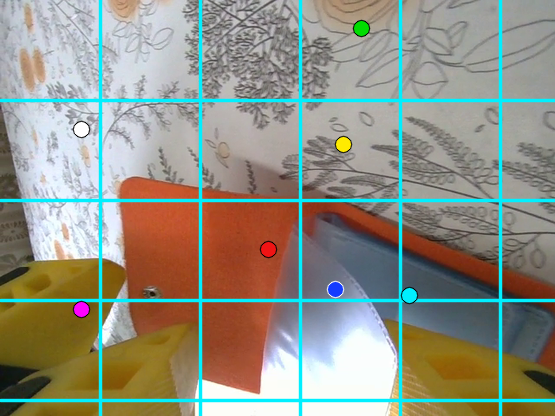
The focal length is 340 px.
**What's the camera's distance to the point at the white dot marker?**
10.4 in

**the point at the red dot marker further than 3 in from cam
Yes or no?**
yes

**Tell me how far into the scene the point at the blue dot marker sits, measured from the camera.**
3.9 in

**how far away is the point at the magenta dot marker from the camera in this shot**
5.8 in

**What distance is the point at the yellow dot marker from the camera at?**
4.5 in

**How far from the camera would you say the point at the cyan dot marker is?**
3.8 in

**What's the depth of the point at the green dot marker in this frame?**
4.0 in

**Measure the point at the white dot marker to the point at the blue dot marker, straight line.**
10.0 in

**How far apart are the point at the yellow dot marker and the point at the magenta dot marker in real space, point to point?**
5.2 in

